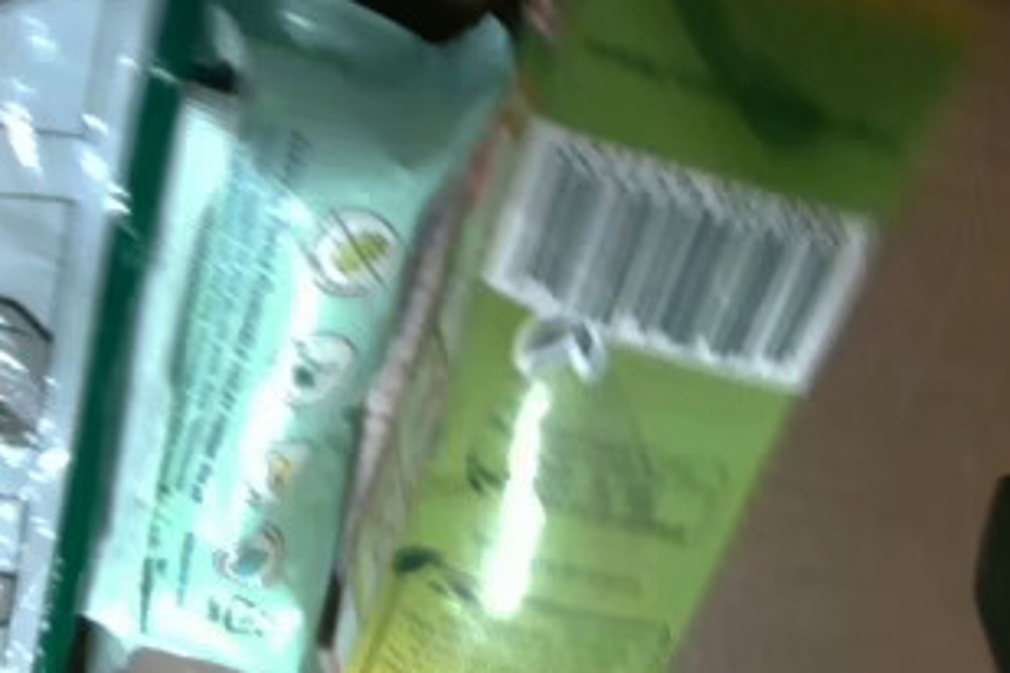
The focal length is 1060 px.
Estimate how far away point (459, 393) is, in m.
0.117
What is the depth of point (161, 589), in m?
0.171
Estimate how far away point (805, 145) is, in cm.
10.3
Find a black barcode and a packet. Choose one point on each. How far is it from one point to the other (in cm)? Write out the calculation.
Black barcode: pixel (678, 256), depth ~ 10.7 cm
Packet: pixel (733, 57), depth ~ 10.2 cm
Gap across the image ~ 2.0 cm
Depth gap = 10.7 - 10.2 = 0.5 cm
Total distance = sqrt(gap across the image**2 + depth gap**2) = sqrt(2.0**2 + 0.5**2) = 2.1 cm
